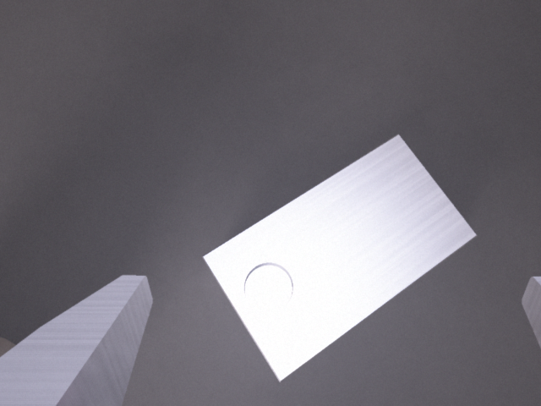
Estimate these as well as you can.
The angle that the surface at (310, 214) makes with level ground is 0 degrees.
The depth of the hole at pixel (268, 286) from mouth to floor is 0.9 centimeters.
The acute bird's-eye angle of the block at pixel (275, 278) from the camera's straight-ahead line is 54 degrees.
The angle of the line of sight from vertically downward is 16 degrees.
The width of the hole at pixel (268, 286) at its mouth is 1.7 centimeters.
